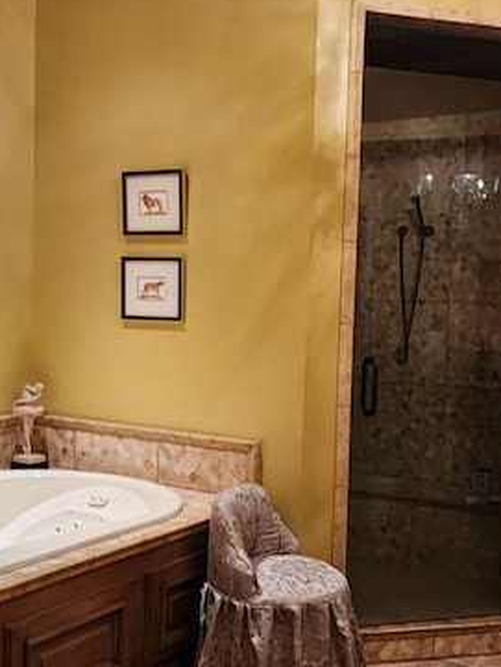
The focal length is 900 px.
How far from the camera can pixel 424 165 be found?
5.10m

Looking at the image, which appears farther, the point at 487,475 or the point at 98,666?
the point at 487,475

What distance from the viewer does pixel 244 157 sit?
356cm

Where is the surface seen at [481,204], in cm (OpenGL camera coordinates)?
(128, 71, -493)

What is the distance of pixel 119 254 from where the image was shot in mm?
3901

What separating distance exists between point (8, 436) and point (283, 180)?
5.54 ft

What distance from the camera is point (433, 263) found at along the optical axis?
16.6 feet

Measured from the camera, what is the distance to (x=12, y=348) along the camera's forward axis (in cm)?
409

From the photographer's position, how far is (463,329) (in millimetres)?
4995

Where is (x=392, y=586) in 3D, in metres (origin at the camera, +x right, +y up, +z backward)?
(0.67, -1.19, -4.16)

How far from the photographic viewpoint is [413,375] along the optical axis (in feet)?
16.8

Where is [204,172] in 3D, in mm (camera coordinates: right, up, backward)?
(-182, 644, -3660)

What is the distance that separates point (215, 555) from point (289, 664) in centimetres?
43

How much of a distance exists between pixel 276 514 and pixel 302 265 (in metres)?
0.96

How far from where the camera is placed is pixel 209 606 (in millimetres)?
3015

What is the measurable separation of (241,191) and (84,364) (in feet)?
3.56

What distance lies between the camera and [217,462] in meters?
3.58

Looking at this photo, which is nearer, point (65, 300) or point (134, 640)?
point (134, 640)

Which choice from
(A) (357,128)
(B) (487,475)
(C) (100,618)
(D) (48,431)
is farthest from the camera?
(B) (487,475)

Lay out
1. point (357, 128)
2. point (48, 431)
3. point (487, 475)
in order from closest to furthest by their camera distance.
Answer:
point (357, 128), point (48, 431), point (487, 475)

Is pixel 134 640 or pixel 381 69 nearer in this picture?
pixel 134 640

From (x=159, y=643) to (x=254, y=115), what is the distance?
6.53 feet

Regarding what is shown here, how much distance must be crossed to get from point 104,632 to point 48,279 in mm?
1817
